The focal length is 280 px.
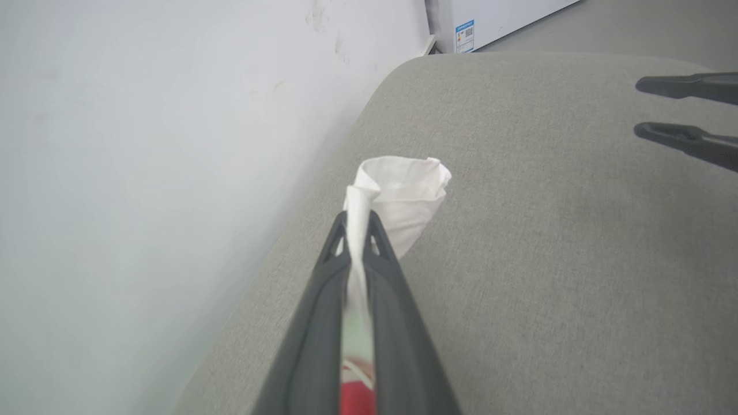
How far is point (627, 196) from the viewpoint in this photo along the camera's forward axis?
0.288m

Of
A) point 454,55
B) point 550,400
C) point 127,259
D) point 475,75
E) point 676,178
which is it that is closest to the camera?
point 550,400

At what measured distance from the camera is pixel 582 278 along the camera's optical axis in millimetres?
256

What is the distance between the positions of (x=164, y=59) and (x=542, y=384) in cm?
57.2

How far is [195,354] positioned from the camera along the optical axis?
1.666ft

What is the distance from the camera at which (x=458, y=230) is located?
31.7cm

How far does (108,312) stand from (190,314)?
12.8cm

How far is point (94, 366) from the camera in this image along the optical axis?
376 millimetres

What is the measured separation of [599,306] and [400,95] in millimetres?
421

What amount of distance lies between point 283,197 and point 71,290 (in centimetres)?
36.0

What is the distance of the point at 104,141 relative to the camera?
1.132 feet

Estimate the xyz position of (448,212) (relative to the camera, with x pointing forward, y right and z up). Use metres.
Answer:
(0.333, 0.095, -0.019)

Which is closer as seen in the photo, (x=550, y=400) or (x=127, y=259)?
(x=550, y=400)

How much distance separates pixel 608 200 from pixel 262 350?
41.2cm

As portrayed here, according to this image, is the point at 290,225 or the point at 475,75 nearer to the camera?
the point at 290,225

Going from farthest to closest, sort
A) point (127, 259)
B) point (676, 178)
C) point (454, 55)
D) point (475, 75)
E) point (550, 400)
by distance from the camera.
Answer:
point (454, 55) > point (475, 75) > point (127, 259) > point (676, 178) > point (550, 400)

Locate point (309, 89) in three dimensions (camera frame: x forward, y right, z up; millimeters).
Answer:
(615, -126, 236)

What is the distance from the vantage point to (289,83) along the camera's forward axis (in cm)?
56.8

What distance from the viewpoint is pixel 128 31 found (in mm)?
342

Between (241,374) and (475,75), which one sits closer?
(241,374)

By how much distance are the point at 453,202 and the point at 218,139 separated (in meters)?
0.391

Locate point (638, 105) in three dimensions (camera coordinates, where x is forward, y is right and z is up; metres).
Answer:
(0.345, 0.348, 0.118)

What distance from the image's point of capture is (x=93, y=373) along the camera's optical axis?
0.376 metres
